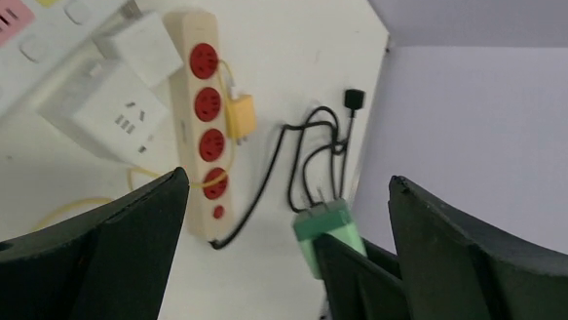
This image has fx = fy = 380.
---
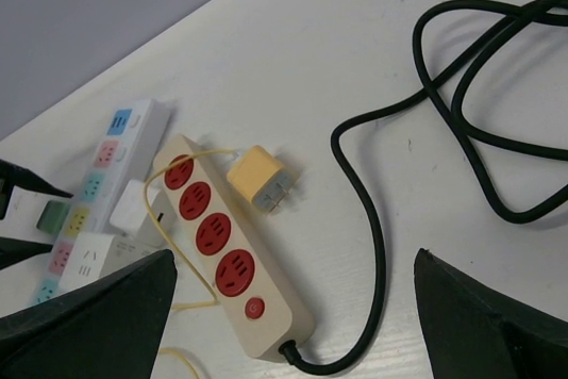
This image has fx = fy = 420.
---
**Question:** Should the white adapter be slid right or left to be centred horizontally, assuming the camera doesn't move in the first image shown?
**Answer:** right

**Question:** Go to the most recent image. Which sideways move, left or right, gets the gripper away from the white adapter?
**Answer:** right

